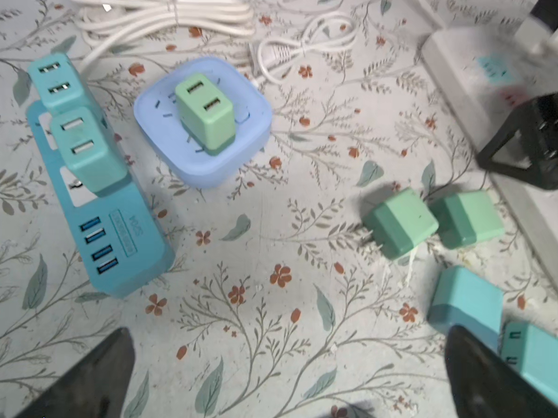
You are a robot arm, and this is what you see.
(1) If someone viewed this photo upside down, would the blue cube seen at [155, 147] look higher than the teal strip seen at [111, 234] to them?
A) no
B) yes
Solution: A
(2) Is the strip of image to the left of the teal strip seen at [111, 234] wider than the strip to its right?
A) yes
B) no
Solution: B
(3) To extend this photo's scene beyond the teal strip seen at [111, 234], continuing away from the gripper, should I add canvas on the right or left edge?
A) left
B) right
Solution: A
